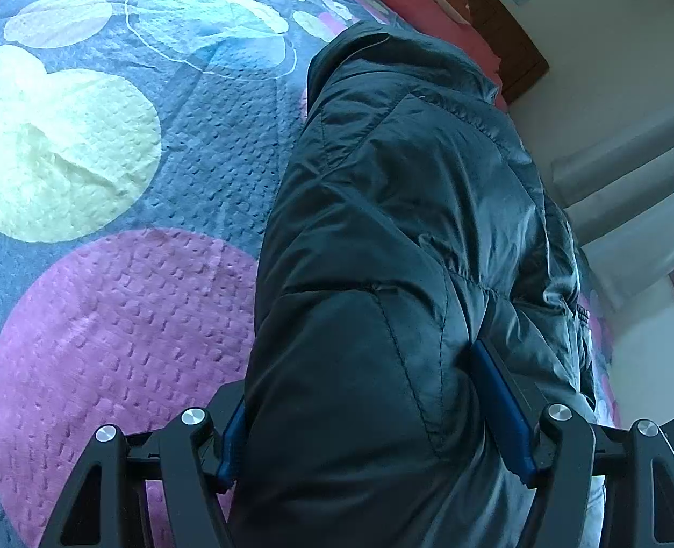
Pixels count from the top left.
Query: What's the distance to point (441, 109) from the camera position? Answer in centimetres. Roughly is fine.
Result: Looking through the camera, point (441, 109) is about 14 centimeters away.
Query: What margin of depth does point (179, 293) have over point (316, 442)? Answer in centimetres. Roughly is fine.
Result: Subtracting the depth of point (316, 442) from that of point (179, 293) gives 5 centimeters.
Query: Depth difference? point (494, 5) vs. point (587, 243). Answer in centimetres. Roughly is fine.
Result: Subtracting the depth of point (587, 243) from that of point (494, 5) gives 32 centimeters.
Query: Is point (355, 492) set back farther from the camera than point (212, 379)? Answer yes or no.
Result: no
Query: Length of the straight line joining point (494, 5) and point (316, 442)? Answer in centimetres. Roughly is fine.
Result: A straight line from point (494, 5) to point (316, 442) would be 176 centimeters long.
